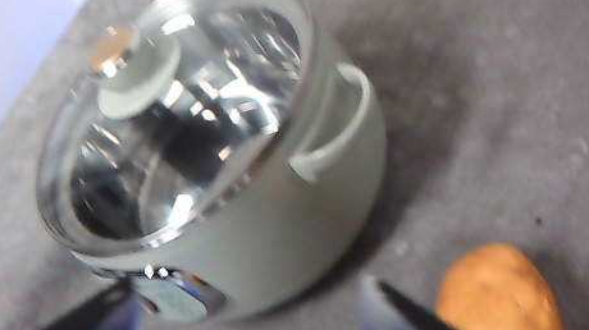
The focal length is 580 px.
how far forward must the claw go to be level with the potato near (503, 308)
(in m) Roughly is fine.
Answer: approximately 0.13 m
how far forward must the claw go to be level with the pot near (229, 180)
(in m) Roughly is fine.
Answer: approximately 0.19 m
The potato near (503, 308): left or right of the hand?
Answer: right
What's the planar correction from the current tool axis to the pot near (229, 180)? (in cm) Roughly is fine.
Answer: left 1 cm, down 5 cm
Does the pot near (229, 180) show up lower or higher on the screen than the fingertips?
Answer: higher
